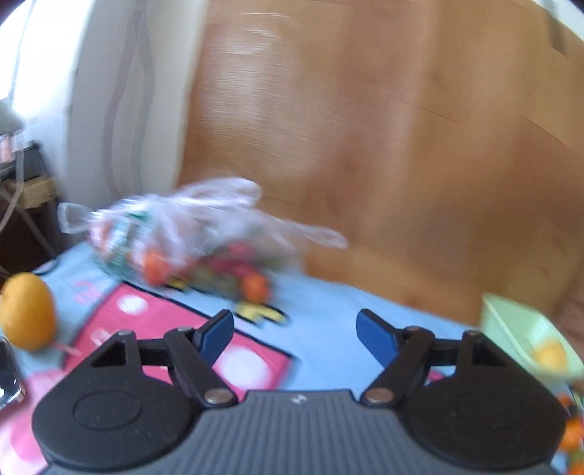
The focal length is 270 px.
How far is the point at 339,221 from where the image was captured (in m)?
0.39

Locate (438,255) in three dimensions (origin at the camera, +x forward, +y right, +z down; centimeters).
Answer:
(36.3, 20.4, 0.6)

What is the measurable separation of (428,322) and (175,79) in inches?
21.40

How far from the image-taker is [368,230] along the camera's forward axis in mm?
381

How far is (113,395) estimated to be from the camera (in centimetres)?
4.9

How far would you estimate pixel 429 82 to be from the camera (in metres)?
0.27

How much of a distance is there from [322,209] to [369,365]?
0.23 meters

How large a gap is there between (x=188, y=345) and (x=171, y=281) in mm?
205

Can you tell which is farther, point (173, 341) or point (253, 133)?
point (253, 133)

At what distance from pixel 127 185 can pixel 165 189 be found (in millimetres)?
96

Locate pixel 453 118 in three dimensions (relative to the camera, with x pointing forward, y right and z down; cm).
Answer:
(27.6, 19.6, -16.9)

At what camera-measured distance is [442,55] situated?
24.4cm

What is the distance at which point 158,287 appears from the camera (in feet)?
0.85

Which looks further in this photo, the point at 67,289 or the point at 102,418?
the point at 67,289

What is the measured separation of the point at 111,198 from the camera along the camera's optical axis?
0.44 m

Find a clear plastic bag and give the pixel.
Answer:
[190,234]

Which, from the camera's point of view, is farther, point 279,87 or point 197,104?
point 197,104

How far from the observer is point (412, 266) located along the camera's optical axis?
38.1 centimetres
